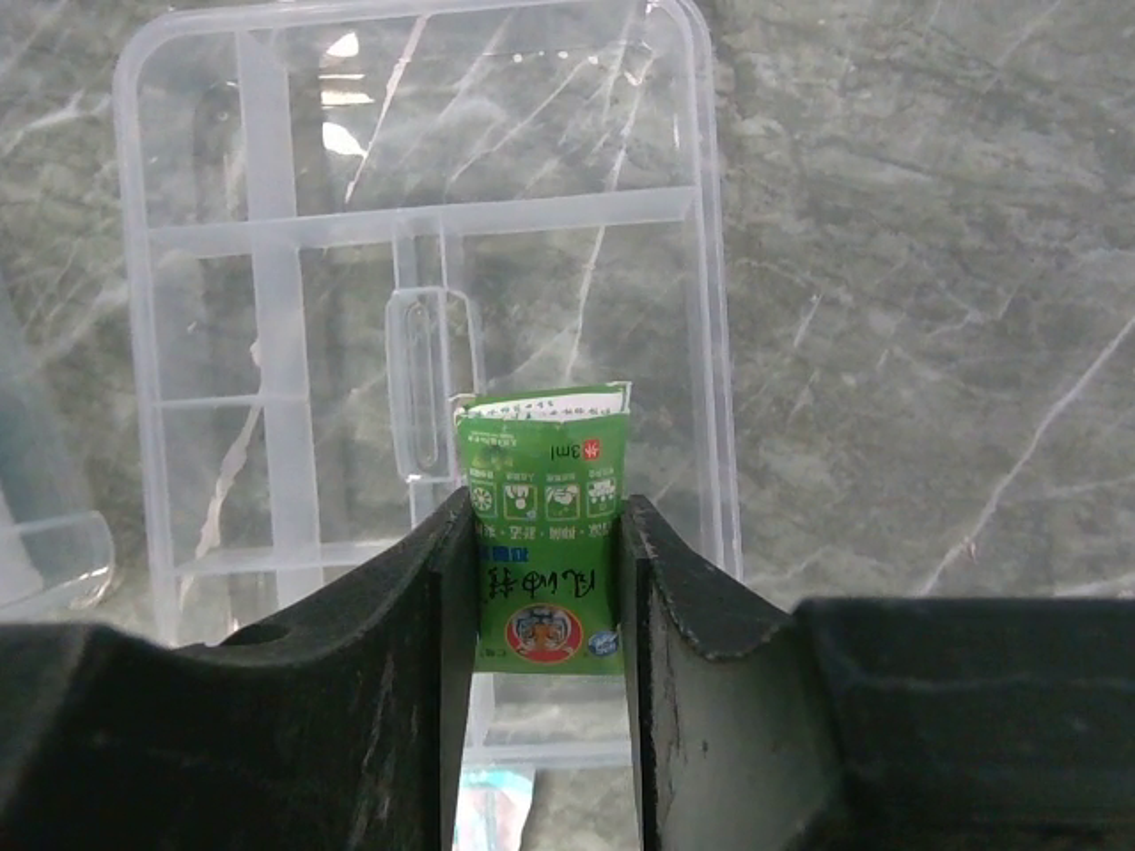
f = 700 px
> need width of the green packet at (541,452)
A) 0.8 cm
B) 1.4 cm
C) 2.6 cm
C)
